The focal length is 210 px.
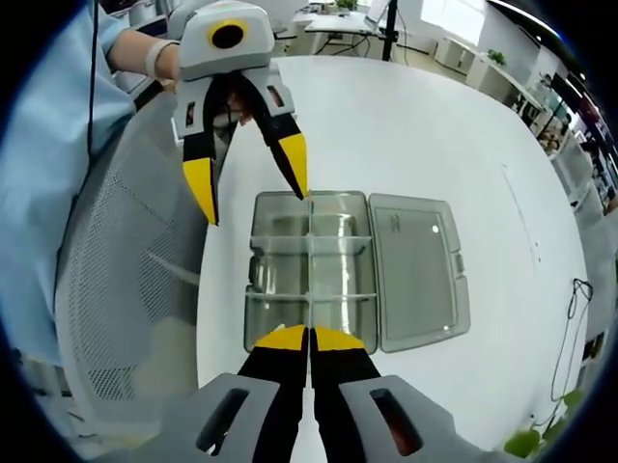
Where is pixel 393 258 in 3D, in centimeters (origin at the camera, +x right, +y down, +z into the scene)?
(8.5, 2.3, 19.7)

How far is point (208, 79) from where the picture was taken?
0.114 meters

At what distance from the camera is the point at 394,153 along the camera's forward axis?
0.288 metres

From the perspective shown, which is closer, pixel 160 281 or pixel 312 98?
pixel 160 281

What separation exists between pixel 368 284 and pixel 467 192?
0.246 meters

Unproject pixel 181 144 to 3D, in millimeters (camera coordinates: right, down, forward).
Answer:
(-93, -67, 115)

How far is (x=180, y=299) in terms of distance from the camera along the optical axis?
23.5 centimetres

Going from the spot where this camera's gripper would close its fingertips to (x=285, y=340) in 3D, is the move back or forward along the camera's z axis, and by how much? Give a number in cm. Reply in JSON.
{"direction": "back", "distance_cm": 3.8}

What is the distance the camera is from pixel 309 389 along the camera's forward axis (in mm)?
172

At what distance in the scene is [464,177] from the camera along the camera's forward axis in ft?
0.891

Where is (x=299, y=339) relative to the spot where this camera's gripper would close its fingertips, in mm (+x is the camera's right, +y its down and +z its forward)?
(-9, -12, -35)

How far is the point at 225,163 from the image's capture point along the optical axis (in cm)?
29.0

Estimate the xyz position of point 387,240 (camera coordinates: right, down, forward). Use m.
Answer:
(0.081, 0.005, 0.204)

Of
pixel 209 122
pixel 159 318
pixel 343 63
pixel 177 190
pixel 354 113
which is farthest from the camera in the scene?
pixel 343 63

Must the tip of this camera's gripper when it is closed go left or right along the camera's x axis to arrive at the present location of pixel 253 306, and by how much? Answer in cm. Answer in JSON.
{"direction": "left", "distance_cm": 5.8}

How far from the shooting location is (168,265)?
227 millimetres

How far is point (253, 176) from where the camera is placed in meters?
0.277

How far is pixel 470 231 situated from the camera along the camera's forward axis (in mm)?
234

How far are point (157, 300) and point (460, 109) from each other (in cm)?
77.6

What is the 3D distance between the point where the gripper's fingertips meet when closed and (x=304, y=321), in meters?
0.080

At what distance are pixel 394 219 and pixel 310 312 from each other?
0.135 meters

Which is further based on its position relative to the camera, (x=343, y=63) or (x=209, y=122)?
(x=343, y=63)

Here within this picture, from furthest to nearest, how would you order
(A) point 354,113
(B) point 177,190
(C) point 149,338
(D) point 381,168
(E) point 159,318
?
(A) point 354,113
(D) point 381,168
(B) point 177,190
(E) point 159,318
(C) point 149,338

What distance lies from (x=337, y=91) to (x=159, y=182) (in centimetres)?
39.4

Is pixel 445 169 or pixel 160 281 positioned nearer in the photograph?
pixel 160 281

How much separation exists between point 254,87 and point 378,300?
0.214m

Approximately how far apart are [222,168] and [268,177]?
89mm
